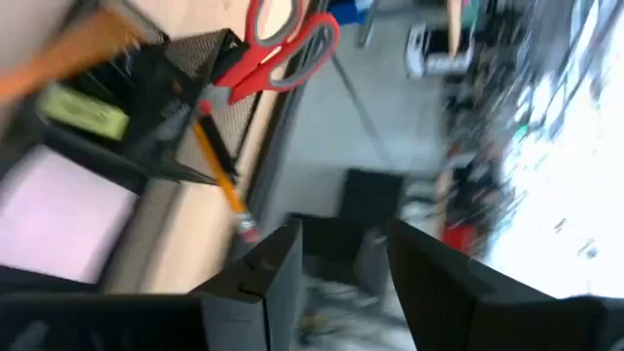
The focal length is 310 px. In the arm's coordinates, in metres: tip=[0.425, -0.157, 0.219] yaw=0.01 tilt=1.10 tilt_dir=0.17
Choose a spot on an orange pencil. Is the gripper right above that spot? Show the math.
Orange pencil: pixel (219, 171)
Where the gripper would land: (42, 171)
Offset right in the image ≈ 0.070 m
Offset up in the image ≈ -0.004 m
Image right, in the arm's axes = (cos(yaw), sin(yaw)) = (cos(0.01), sin(0.01)) = (1.000, 0.010)
Image up, in the arm's axes = (-sin(yaw), cos(yaw)) = (-0.010, 1.000)
Move = offset right × image right + offset up × image up = 0.070 × (1.000, 0.010) + (-0.004) × (-0.010, 1.000) = (0.070, -0.003) m
Goal = tip + move = (0.425, -0.157) + (0.070, -0.003) = (0.495, -0.160) m
Distance to move = √(0.070² + (-0.003)²) = 0.070 m
Lined up (within 0.02 m)? 0.070 ≥ 0.02, so no
